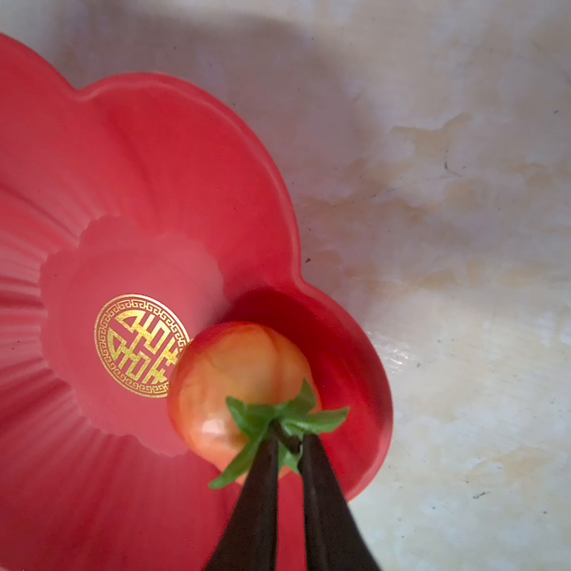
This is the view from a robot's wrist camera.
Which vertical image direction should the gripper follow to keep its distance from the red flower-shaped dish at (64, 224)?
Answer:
Down
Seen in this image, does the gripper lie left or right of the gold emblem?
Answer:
Right
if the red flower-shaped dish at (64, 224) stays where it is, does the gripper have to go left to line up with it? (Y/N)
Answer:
Y
